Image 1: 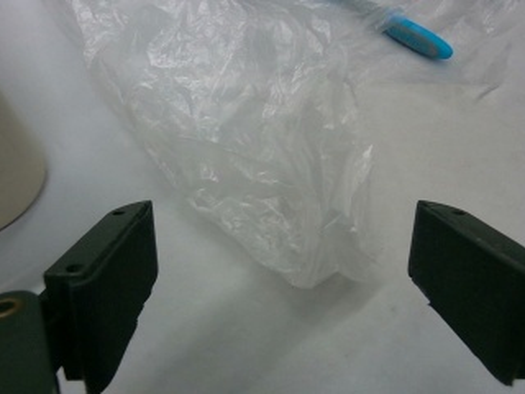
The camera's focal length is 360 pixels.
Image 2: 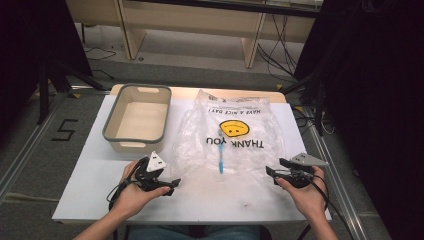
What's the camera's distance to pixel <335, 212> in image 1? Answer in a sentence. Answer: That's 15.8 cm.
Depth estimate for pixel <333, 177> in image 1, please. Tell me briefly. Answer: 16.7 cm or so.
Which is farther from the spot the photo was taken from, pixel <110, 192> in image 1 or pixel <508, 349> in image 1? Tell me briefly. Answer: Looks like pixel <110, 192> in image 1.
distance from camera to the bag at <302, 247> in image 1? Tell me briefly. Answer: Around 14.9 cm.
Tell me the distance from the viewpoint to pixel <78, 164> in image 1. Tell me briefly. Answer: Roughly 16.8 cm from the viewpoint.
